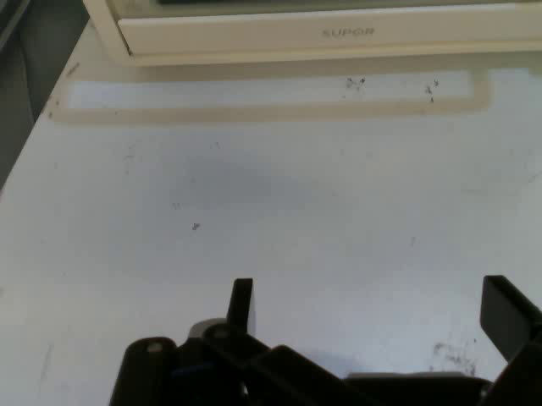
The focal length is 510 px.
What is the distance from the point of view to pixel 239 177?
0.46 m

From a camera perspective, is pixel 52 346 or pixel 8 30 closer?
pixel 52 346

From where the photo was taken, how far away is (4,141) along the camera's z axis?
0.59 meters

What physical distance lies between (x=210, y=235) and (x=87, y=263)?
10.5cm

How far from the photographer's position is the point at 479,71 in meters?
0.49

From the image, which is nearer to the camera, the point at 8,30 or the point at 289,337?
the point at 289,337

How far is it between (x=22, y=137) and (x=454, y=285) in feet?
1.66

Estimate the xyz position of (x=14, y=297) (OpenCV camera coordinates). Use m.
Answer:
(-0.210, 0.078, 0.424)

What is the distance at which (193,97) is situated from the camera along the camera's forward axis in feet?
1.63

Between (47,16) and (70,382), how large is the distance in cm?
45.6

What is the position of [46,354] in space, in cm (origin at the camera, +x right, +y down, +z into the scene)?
(-17.6, 11.9, 40.3)

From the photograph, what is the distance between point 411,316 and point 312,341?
0.259 ft

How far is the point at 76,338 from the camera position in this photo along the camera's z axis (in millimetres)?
407

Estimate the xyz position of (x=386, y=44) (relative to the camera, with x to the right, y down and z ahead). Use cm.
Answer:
(10.2, -14.1, 45.8)

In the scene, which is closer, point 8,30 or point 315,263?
point 315,263

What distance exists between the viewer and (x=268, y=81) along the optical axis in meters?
0.50

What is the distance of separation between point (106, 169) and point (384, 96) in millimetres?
268

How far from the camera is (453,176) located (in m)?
0.45

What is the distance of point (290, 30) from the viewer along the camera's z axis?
44.3cm

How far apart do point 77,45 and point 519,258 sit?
18.26 inches

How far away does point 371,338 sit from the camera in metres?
0.40
